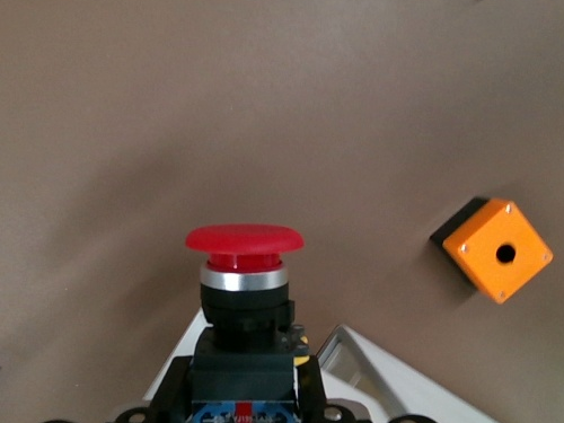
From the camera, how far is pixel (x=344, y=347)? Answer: 453 mm
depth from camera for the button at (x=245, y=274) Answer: 134 mm
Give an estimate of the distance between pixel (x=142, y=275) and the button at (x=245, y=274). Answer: 358 mm
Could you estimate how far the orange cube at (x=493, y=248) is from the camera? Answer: 433 mm
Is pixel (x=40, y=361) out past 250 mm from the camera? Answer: yes
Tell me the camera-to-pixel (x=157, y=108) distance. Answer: 439 mm
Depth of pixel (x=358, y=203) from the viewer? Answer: 476 mm
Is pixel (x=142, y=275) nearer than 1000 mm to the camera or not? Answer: yes
